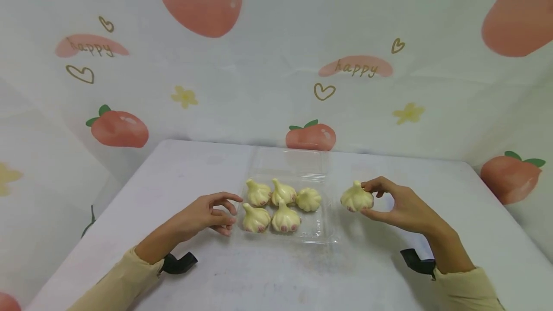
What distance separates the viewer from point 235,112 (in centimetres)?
57.0

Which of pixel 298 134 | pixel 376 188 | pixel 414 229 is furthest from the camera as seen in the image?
pixel 298 134

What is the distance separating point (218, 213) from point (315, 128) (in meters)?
0.375

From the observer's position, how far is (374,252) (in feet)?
1.404

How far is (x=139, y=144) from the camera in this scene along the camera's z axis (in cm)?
67.0

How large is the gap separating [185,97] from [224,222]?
1.255 feet

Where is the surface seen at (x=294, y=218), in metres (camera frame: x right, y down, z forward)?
(0.031, 0.147, 0.425)

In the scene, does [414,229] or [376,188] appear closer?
[414,229]

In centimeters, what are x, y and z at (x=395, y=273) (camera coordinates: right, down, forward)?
(22.9, 26.0, 39.9)

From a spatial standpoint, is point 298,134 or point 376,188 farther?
point 298,134

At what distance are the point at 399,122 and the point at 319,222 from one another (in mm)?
366

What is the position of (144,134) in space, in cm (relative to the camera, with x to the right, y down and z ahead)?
(-43.6, -7.3, 65.2)

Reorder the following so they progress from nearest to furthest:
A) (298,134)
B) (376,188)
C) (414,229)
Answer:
(414,229) < (376,188) < (298,134)

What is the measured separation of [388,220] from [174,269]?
1.270ft

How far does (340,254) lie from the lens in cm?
42.1

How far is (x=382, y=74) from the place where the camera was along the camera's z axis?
0.455 m

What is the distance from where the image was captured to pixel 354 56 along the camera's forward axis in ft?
1.436

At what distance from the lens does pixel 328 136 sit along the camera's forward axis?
0.617 m

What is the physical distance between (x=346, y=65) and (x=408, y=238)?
1.483 ft

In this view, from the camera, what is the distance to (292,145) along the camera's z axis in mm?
650

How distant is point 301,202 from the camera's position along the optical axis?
1.541 ft

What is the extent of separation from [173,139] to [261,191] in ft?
1.344

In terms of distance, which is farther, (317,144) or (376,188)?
(317,144)
